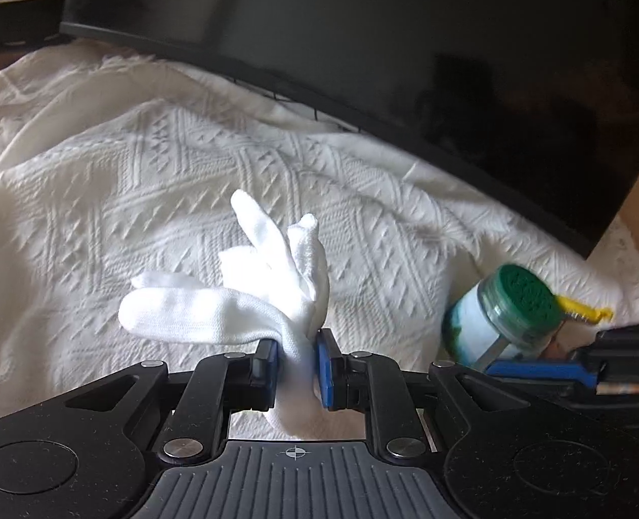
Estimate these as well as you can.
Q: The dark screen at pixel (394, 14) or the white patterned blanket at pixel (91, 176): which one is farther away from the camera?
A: The dark screen is deeper.
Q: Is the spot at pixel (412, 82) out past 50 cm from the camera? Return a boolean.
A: False
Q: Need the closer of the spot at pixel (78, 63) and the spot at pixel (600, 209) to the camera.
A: The spot at pixel (600, 209) is the nearer one.
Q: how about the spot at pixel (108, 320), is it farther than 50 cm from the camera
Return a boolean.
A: False
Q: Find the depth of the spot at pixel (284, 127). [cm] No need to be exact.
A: Looks like 38 cm.
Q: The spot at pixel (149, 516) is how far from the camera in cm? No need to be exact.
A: Roughly 4 cm from the viewpoint.
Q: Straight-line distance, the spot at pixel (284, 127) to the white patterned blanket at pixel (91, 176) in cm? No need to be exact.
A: That's roughly 21 cm.
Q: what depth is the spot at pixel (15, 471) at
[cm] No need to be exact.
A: 4 cm or so.
